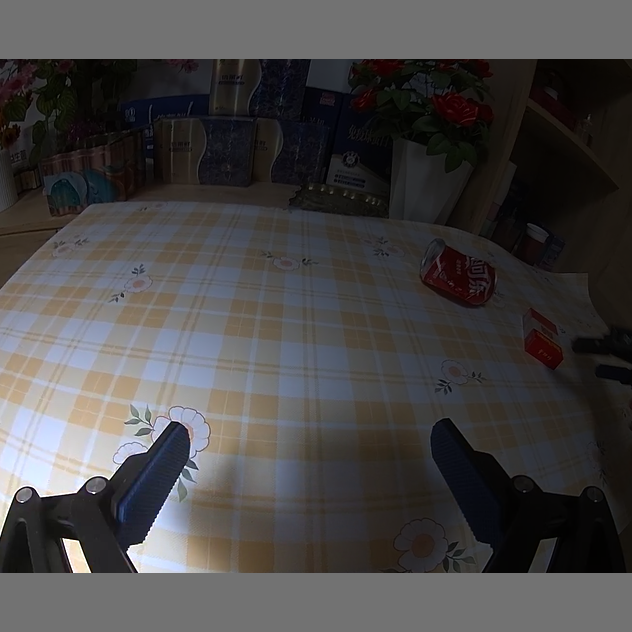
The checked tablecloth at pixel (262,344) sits 24.4cm from the camera.
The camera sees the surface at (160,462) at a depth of 7.8cm.
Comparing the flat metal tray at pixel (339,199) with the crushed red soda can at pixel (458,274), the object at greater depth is the flat metal tray.
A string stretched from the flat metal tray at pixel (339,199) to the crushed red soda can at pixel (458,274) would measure 40.3cm.
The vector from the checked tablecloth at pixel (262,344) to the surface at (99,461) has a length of 15.8cm.
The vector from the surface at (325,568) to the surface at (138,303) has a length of 26.8cm.
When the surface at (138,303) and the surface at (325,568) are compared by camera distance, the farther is the surface at (138,303).
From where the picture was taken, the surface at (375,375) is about 24.2cm away.
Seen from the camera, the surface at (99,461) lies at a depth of 13.8cm.
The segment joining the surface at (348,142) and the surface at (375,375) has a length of 65.1cm.
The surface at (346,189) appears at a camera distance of 71.1cm.
